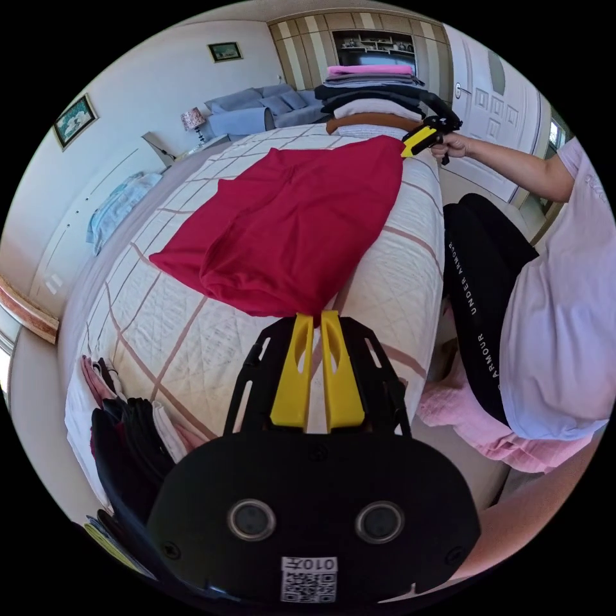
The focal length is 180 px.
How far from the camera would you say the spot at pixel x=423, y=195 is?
about 0.298 m
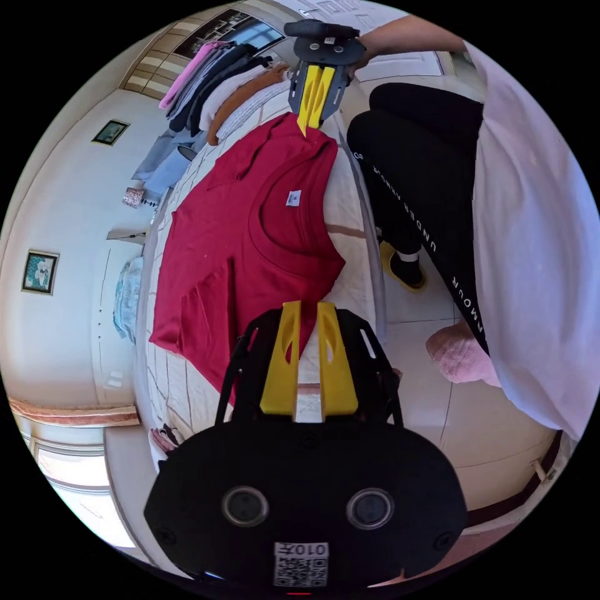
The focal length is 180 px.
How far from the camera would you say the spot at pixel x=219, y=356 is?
about 0.256 m
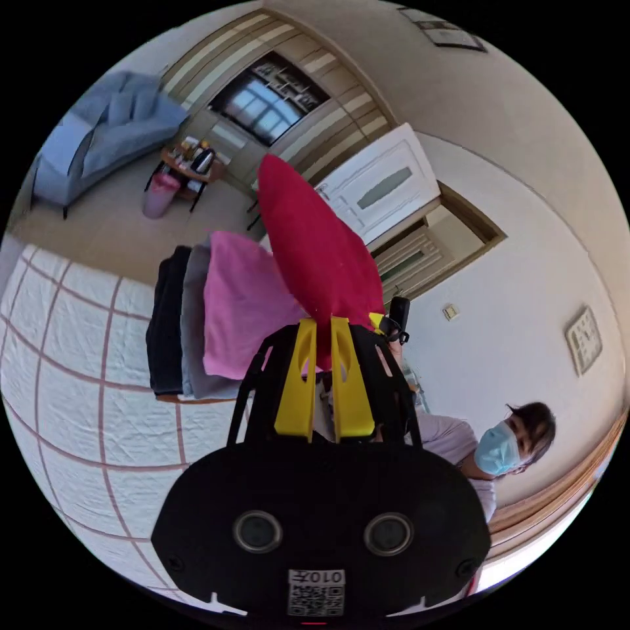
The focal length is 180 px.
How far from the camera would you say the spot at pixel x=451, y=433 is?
about 0.542 m
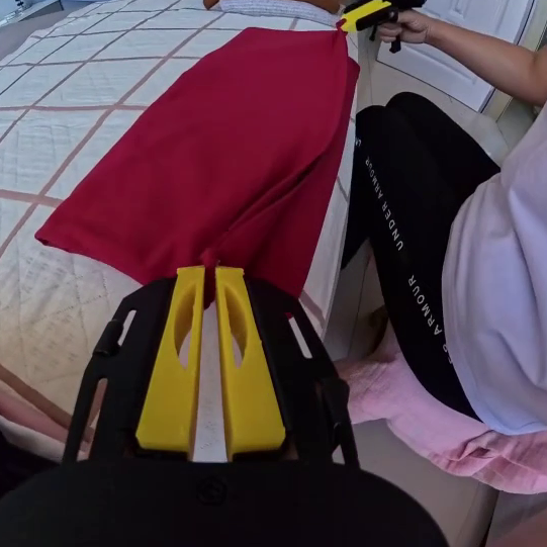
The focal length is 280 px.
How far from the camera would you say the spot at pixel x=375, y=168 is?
about 0.504 m
